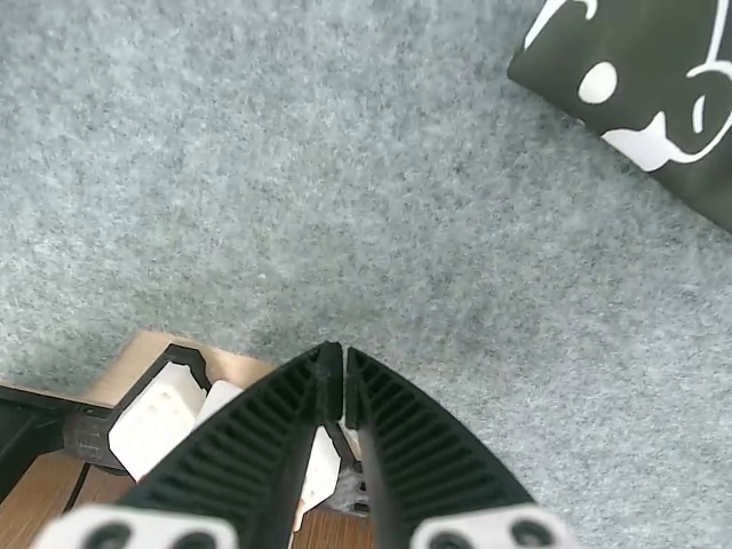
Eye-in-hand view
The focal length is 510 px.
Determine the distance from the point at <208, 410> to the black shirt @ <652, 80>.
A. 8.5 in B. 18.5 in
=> A. 8.5 in
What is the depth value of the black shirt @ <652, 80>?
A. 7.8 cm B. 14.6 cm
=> B. 14.6 cm
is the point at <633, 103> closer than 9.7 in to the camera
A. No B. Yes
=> B. Yes
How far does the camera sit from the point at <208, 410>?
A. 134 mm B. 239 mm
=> B. 239 mm
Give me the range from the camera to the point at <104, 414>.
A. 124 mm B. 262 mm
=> B. 262 mm
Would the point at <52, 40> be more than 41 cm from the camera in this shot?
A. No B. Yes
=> A. No
